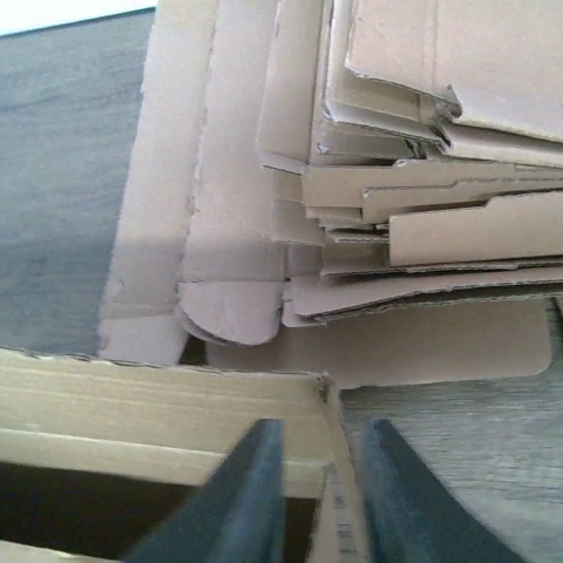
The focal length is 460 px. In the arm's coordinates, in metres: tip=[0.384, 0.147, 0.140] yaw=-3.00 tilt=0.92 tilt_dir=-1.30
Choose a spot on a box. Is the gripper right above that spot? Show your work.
Box: pixel (70, 454)
Spot straight below the gripper: (369, 483)
Error right in the picture ~ -0.096 m
Error up in the picture ~ 0.005 m
Picture right, in the arm's axes = (cos(yaw), sin(yaw)) = (cos(-3.00), sin(-3.00)) = (-0.990, -0.141)
Picture up, in the arm's axes = (-sin(yaw), cos(yaw)) = (0.141, -0.990)
Move = error right * picture right + error up * picture up = -0.096 * (-0.990, -0.141) + 0.005 * (0.141, -0.990) = (0.096, 0.009) m
New position = tip + move = (0.384, 0.147) + (0.096, 0.009) = (0.480, 0.156) m
Length of the move = sqrt(0.096**2 + 0.009**2) = 0.096 m
Lined up (within 0.02 m)? 0.096 >= 0.02, so no
